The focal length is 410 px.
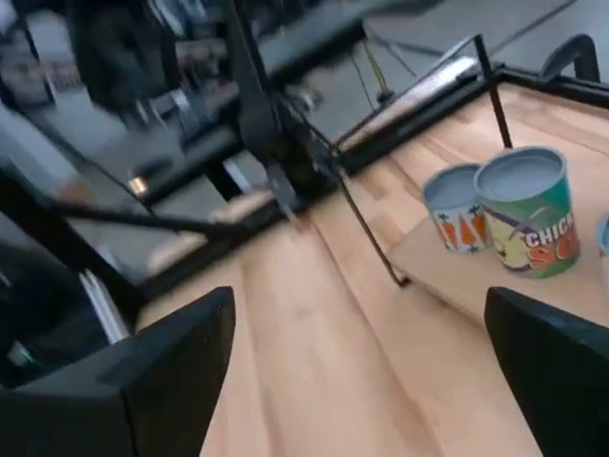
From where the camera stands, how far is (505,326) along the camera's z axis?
94mm

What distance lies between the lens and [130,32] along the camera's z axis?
0.316 m

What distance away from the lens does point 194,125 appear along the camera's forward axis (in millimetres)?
1045

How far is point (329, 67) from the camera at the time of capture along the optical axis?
0.933 metres

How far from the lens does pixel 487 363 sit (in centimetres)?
33.6

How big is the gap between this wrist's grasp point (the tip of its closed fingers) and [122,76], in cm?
29.1

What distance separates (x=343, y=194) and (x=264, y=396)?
1.099 feet

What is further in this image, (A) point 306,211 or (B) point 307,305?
(A) point 306,211

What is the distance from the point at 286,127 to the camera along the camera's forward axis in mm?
614

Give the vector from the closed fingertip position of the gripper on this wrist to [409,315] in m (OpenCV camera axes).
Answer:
(0.090, 0.070, 0.306)

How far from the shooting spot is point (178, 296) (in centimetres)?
67.6

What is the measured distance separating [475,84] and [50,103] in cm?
61.4

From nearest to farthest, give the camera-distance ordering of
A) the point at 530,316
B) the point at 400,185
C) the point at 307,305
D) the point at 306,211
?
the point at 530,316 → the point at 307,305 → the point at 400,185 → the point at 306,211

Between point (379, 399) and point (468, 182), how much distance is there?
0.696 ft

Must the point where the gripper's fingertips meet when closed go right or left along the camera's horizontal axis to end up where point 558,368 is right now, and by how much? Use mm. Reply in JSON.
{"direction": "right", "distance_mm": 32}

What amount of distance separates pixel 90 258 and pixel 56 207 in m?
0.092

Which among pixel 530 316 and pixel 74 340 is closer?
pixel 530 316

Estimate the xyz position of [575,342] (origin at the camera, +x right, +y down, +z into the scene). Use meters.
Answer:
(0.049, 0.021, 0.071)

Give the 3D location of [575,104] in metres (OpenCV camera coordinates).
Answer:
(0.360, -0.164, 0.523)

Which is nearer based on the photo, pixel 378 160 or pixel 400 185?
pixel 400 185

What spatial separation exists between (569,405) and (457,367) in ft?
0.978

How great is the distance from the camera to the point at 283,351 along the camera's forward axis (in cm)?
46.8

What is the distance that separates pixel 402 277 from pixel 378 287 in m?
0.030

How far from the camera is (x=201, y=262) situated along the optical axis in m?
0.693

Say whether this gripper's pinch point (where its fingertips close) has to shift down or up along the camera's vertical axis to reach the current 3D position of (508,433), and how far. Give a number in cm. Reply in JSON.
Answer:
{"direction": "down", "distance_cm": 13.0}

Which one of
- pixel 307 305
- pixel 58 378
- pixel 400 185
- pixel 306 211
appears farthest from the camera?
pixel 306 211

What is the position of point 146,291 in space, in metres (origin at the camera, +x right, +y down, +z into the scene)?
(-0.264, 0.105, 0.705)
